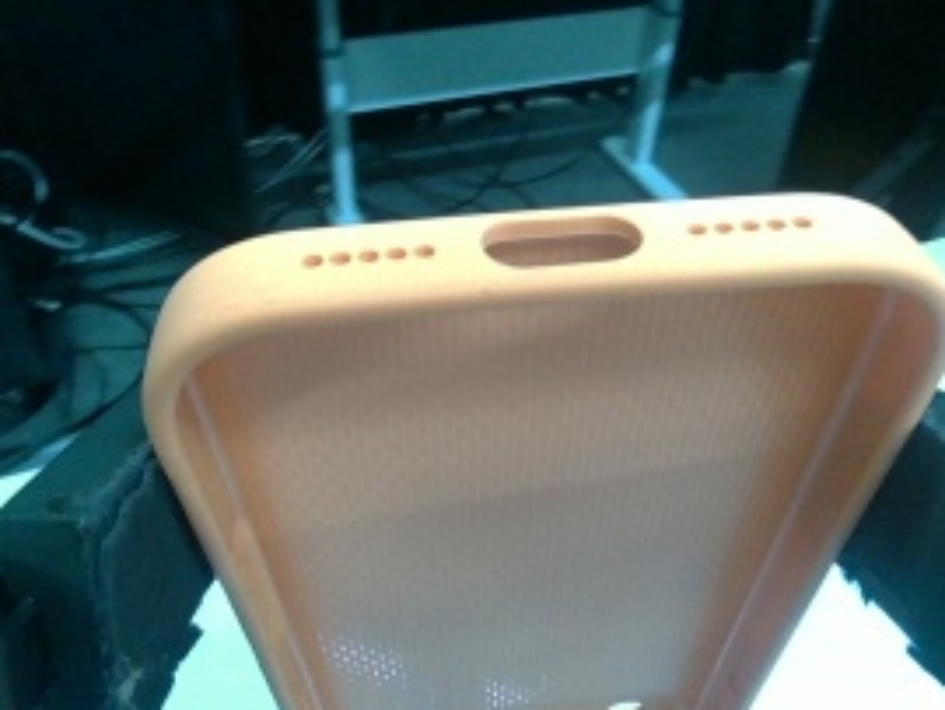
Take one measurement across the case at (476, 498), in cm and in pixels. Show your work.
Physical size ≈ 6.9 cm
Edges: (188, 512), (880, 479)
Apparent size = √((880 − 188)² + (512 − 479)²) = 693 px
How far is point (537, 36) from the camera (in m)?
1.589
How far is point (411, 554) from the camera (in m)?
0.090
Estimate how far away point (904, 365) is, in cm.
6.8
